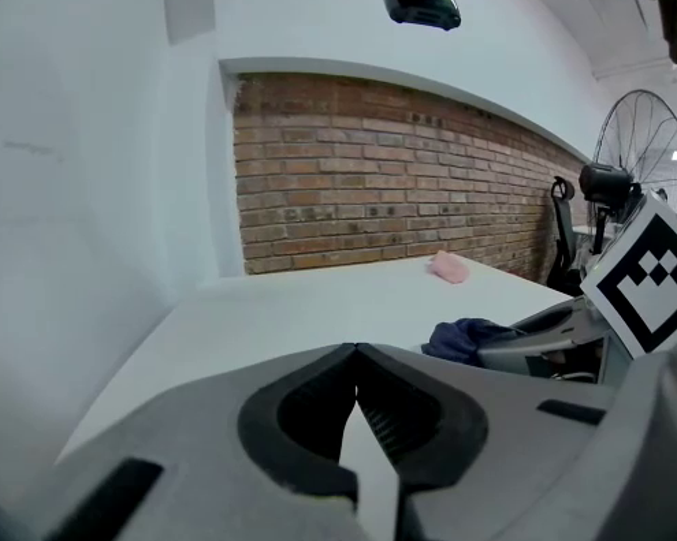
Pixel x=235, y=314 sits 36.2 centimetres from the camera.
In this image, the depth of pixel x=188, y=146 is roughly 41.6 centimetres.
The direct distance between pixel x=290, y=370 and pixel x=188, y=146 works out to 61.4 centimetres.
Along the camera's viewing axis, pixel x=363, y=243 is 82.5 centimetres out.
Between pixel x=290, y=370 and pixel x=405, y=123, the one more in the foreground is pixel x=290, y=370.
